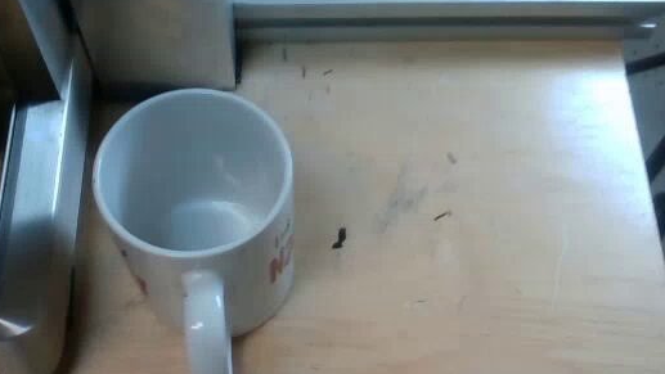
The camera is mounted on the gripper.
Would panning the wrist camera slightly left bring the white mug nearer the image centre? yes
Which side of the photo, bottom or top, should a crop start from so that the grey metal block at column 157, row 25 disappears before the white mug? top
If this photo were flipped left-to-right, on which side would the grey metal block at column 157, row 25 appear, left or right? right
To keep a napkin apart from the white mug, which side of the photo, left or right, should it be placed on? right
